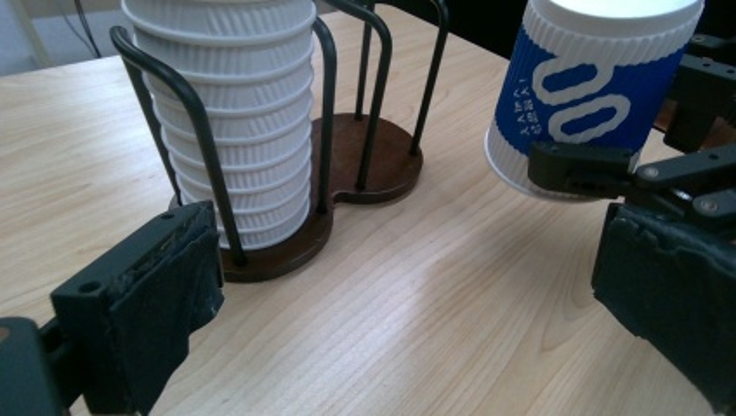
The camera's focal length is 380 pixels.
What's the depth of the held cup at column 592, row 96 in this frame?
about 14.9 cm
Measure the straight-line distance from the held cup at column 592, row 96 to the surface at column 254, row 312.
about 19.6 cm
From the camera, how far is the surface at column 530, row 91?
about 16.3 cm
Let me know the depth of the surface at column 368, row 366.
about 19.9 cm
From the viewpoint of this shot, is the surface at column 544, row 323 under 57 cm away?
yes
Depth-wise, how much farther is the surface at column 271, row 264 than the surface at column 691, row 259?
about 15.9 cm
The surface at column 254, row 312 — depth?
about 21.3 cm
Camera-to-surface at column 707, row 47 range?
about 19.3 cm
